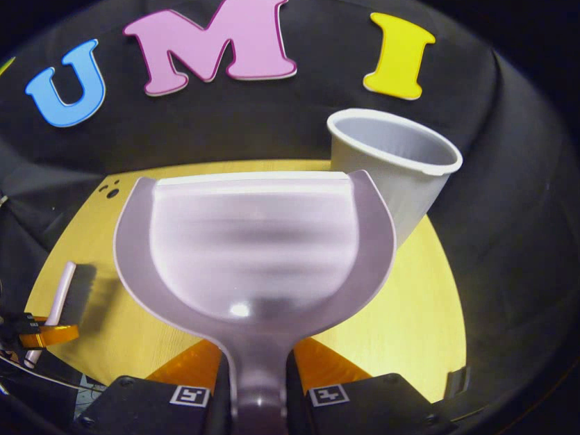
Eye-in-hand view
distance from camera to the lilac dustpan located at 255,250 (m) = 0.158
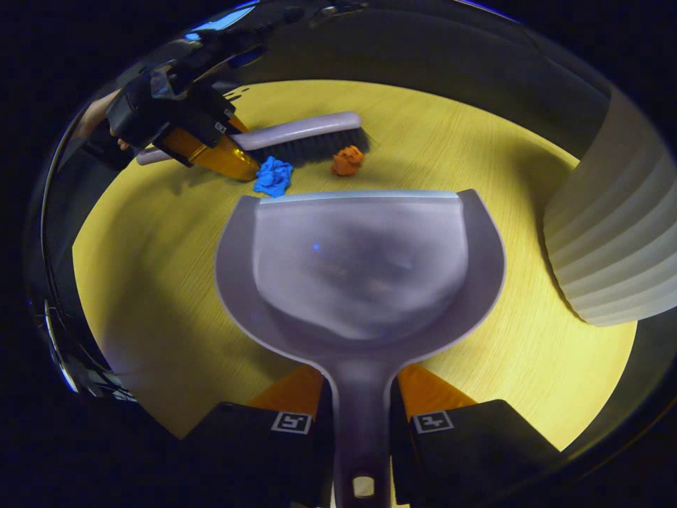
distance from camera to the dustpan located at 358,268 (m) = 0.161
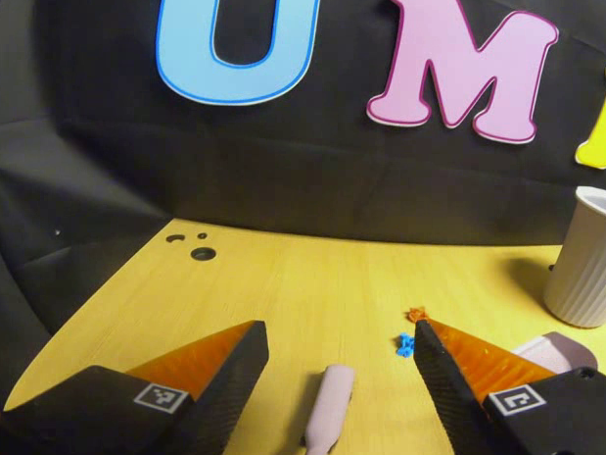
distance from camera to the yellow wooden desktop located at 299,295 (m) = 0.526
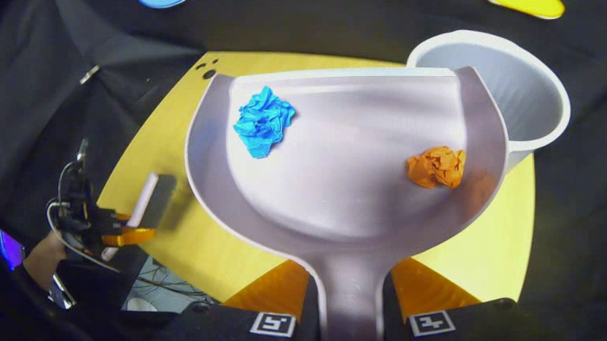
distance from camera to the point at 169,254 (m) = 0.413
